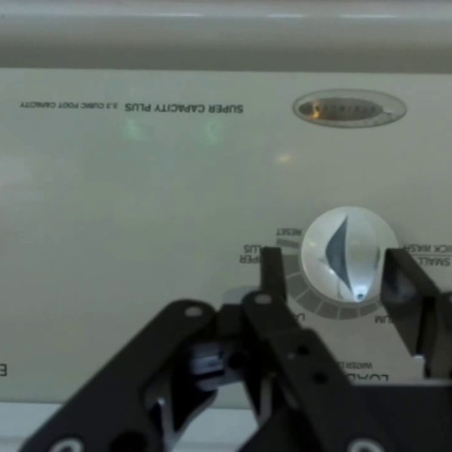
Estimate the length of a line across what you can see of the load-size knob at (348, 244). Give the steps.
Real size ≈ 3.9 cm
Edge pixels: (327, 298), (363, 208)
Size in pixels = sqrt((363 - 327)^2 + (298 - 208)^2) = 97 px
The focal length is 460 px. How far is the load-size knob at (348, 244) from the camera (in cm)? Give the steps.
Distance = focal length * real size / size in pixels = 460 * 3.9 / 97 = 18.5 cm
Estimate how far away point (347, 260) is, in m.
0.179
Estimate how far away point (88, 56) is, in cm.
22.2
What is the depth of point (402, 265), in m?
0.150
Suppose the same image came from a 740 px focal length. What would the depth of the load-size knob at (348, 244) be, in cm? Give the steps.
Distance = focal length * real size / size in pixels = 740 * 3.9 / 97 = 29.8 cm
